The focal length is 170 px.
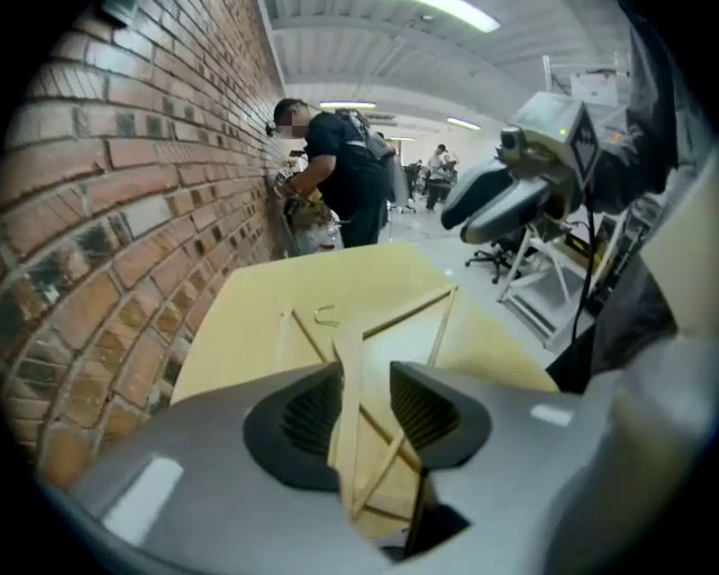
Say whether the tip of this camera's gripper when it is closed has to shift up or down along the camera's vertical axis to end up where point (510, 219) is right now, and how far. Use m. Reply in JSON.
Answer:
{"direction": "up", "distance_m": 0.111}

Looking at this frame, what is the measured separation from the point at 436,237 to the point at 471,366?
2.676 metres

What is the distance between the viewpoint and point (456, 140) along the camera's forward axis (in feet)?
9.425

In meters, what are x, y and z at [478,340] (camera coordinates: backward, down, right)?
(-0.248, 0.098, 0.197)

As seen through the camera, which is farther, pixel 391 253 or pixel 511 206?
pixel 391 253

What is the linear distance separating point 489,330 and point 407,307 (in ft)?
0.527

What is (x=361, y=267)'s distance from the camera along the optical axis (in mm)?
448

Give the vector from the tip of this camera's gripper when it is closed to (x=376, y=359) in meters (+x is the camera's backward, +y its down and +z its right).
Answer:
(-0.126, 0.059, 0.014)

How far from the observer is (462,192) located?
161 mm

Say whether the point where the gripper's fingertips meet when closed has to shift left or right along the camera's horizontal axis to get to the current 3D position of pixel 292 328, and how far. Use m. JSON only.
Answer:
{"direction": "left", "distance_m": 0.132}

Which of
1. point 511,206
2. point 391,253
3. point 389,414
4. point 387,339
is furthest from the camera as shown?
point 391,253

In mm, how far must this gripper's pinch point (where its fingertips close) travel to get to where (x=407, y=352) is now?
156

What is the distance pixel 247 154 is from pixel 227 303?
2.522ft

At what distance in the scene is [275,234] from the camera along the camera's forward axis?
1041 mm

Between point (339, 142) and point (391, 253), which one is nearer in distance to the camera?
point (391, 253)

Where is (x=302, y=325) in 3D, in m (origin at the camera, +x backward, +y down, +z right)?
(-0.294, 0.076, -0.106)

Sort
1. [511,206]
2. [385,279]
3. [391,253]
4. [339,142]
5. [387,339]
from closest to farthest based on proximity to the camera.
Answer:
1. [511,206]
2. [387,339]
3. [385,279]
4. [391,253]
5. [339,142]

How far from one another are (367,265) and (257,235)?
0.615 m

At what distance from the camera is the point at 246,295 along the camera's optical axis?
0.367 metres

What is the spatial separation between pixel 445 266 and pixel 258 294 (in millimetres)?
1905

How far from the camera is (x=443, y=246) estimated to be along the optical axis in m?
2.270

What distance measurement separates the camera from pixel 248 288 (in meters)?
0.392

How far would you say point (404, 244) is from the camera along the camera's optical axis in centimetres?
56.1

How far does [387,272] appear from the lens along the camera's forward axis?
0.426 meters

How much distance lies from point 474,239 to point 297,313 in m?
0.308

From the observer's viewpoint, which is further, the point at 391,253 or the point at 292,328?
the point at 391,253

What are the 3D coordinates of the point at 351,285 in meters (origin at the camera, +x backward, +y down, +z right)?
(-0.386, 0.006, -0.024)
